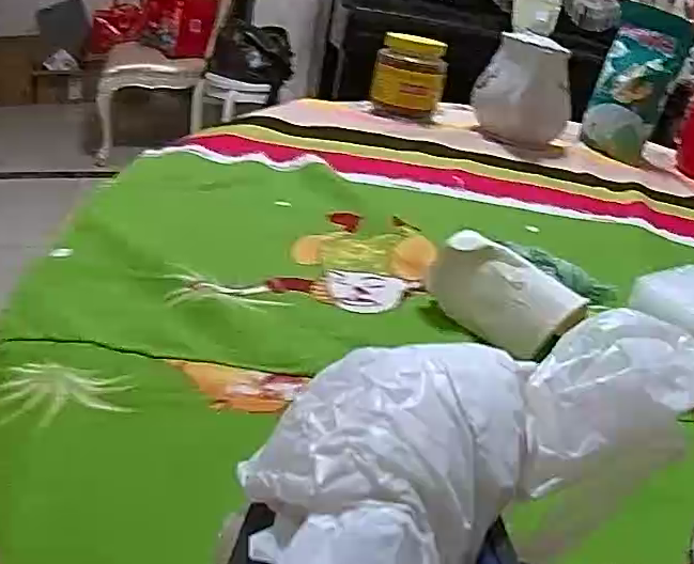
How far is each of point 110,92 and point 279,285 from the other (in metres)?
2.553

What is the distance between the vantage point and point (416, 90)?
0.820 metres

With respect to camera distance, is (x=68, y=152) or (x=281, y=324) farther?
(x=68, y=152)

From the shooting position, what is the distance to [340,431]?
0.326 feet

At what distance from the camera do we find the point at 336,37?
2.314 m

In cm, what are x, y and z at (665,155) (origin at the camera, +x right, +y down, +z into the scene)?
(53.5, -22.8, 101.6)

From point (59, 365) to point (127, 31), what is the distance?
3.274 m

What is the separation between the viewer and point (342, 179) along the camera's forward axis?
22.45 inches

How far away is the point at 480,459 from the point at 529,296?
0.874 feet

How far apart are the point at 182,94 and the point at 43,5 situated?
1468 millimetres

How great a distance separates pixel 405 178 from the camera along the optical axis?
620 mm

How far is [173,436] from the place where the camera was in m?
0.269

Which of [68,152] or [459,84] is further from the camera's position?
[68,152]

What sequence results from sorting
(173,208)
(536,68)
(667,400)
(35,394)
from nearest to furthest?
(667,400) → (35,394) → (173,208) → (536,68)

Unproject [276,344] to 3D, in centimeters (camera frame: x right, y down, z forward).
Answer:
(-3.7, 3.2, 34.2)

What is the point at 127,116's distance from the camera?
2.880 meters

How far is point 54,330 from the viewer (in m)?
0.322

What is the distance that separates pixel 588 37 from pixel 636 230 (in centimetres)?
224.5

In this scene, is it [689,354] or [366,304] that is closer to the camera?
[689,354]

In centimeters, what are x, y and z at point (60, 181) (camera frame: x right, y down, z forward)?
(-119.3, -44.5, 256.0)

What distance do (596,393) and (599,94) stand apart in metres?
0.888

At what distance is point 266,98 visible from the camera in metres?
2.430

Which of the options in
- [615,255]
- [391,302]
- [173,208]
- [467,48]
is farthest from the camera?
[467,48]
